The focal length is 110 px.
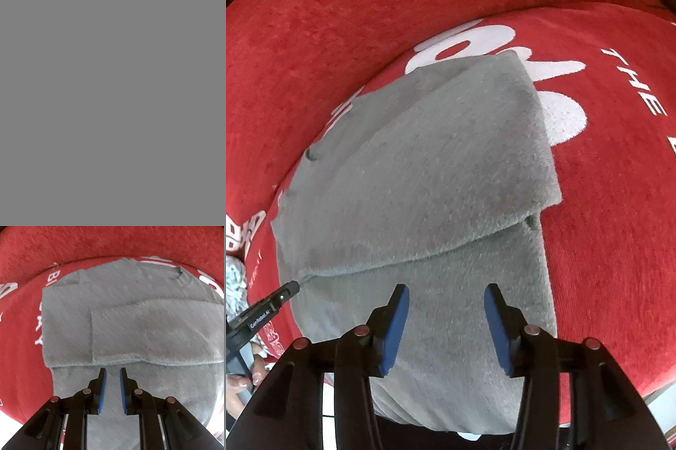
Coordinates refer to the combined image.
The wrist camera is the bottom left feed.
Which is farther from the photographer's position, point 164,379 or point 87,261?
point 87,261

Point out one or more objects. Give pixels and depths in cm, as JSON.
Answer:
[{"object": "grey fleece garment", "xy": [147, 329], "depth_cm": 17.7}]

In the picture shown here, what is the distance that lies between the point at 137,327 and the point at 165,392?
0.125 metres

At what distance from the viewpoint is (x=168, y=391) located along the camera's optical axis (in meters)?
0.146

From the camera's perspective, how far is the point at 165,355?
0.159 metres

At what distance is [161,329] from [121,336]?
0.072 metres

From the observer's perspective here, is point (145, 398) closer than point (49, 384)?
Yes

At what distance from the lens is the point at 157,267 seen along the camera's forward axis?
0.208 metres

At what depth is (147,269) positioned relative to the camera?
0.207 metres

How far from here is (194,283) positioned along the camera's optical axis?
19.2 cm

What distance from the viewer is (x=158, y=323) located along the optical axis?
177 mm

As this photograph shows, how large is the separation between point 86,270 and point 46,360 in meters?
0.212

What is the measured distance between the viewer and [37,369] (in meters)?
0.178

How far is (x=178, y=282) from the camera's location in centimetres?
19.7

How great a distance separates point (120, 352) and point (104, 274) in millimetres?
170

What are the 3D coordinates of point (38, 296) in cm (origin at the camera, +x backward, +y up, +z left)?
(-20.7, 10.8, 18.8)

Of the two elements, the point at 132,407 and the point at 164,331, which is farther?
the point at 164,331

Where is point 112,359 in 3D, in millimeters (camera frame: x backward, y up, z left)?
(-165, -34, -1)
